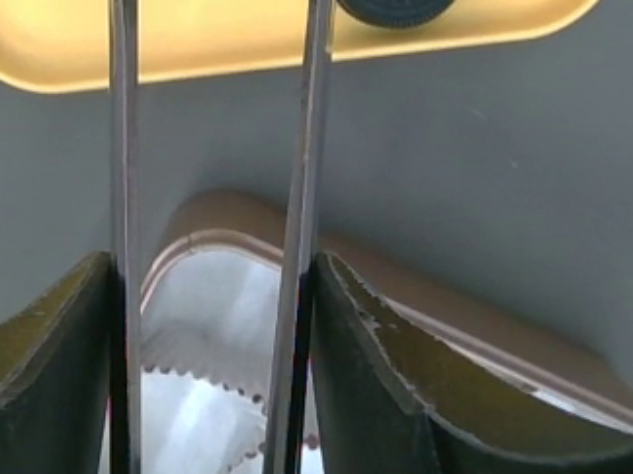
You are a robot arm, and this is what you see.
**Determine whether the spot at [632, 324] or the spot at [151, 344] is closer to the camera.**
The spot at [151, 344].

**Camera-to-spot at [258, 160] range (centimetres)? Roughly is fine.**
27 cm.

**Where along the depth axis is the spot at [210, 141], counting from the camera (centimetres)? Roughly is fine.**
26 cm.

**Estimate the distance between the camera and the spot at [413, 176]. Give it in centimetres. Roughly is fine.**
27 cm.

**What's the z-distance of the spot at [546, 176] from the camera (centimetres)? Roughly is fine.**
28 cm.

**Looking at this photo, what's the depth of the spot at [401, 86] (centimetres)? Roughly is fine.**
26 cm.

